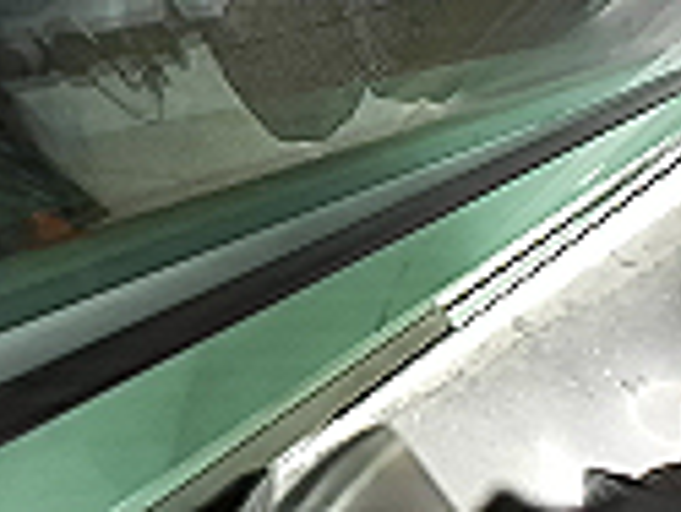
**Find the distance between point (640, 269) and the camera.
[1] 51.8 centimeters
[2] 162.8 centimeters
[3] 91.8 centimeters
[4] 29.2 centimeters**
3

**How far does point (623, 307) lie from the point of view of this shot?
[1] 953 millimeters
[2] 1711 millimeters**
1

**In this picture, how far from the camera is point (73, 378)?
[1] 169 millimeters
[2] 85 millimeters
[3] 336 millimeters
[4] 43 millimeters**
1

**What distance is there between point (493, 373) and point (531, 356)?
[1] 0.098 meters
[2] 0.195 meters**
1

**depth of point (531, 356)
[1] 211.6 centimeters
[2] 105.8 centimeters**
2

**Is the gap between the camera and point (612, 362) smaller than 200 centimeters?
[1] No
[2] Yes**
2

